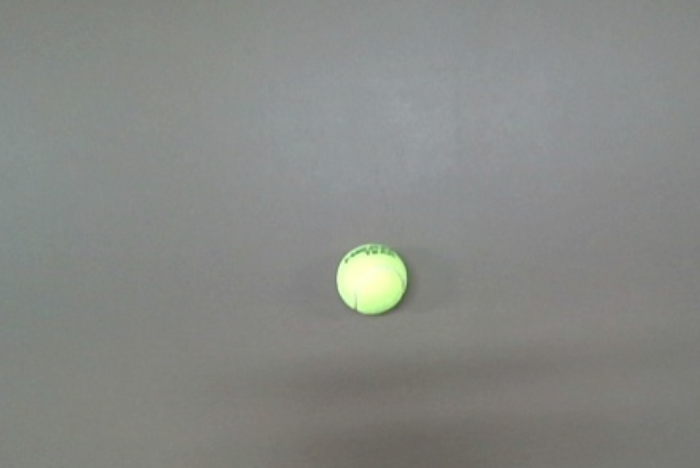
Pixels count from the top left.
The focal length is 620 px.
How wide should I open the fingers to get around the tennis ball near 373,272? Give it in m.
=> Maybe 0.066 meters.
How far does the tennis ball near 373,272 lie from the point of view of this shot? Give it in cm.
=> Approximately 56.9 centimeters.
